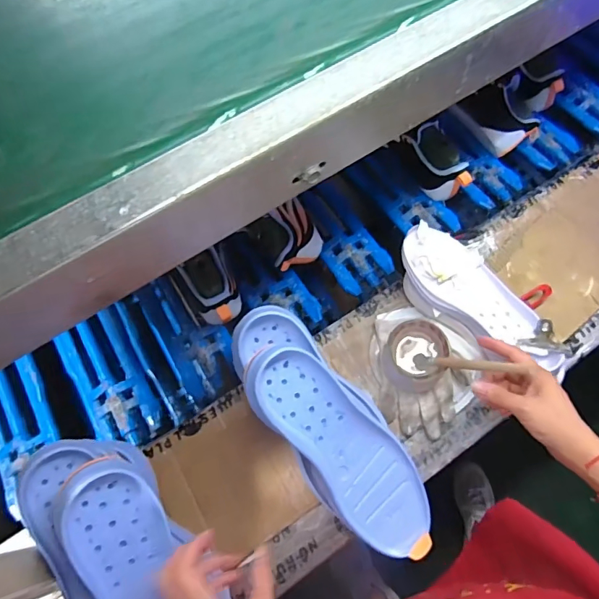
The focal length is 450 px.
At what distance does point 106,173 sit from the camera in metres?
0.321

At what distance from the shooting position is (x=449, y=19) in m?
0.341

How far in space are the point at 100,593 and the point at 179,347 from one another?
332 mm

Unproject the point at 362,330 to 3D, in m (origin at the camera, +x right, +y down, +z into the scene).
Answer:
(0.092, 0.045, 0.644)

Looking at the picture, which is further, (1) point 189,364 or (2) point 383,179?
(2) point 383,179

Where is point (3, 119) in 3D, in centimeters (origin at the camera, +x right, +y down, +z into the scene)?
(-22.4, -13.8, 35.0)

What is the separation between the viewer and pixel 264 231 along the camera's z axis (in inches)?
28.12

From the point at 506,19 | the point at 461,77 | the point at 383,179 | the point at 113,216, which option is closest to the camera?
the point at 113,216

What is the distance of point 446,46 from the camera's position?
33.4 cm

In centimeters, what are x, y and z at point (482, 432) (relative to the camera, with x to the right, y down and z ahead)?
(24.2, 17.5, 58.4)

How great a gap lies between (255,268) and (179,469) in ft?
1.025

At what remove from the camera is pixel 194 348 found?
698mm

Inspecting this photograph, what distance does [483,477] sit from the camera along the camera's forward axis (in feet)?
3.900

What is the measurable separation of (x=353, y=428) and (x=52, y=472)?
0.323 meters

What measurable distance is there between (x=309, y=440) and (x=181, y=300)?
1.080 ft

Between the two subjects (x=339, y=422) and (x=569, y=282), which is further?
(x=569, y=282)

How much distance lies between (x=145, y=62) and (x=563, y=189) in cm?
64.5

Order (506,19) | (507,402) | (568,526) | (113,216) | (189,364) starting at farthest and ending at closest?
(568,526)
(189,364)
(507,402)
(506,19)
(113,216)

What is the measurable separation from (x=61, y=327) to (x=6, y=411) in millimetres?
480

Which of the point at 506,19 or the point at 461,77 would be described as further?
the point at 461,77

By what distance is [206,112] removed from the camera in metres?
0.334

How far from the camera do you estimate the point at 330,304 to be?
35.78 inches

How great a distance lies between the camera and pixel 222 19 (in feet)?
1.204
